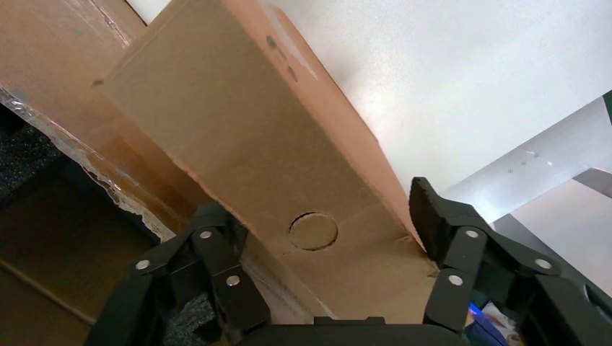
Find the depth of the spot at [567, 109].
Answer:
about 33.6 centimetres
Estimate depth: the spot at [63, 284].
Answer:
about 32.1 centimetres
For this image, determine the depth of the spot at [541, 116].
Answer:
about 34.0 centimetres
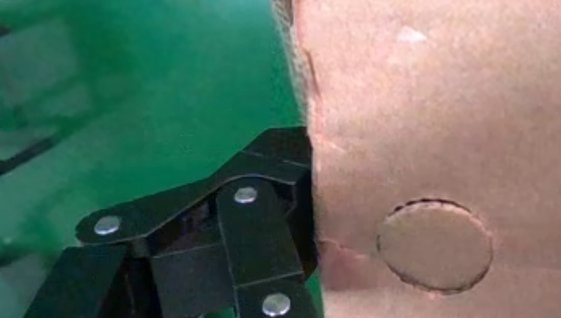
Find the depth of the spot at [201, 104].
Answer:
about 155.2 centimetres
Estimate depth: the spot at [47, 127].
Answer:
about 180.5 centimetres
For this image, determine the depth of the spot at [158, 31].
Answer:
about 149.6 centimetres
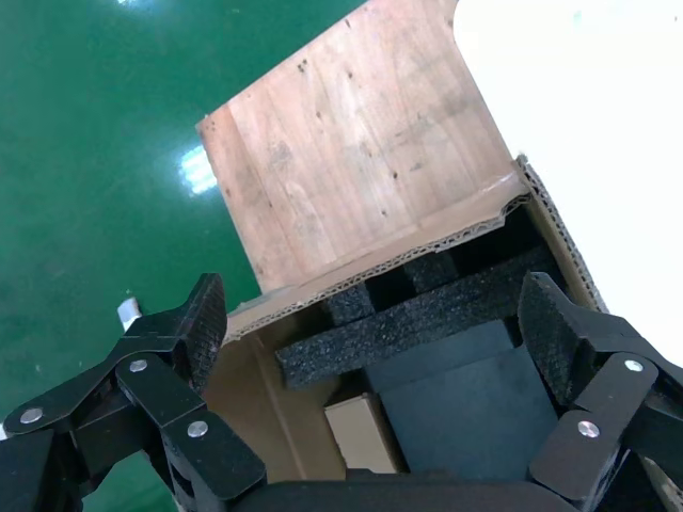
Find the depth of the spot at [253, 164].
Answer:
about 119.5 centimetres
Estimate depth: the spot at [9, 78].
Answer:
about 149.7 centimetres
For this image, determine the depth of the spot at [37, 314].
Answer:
about 161.6 centimetres
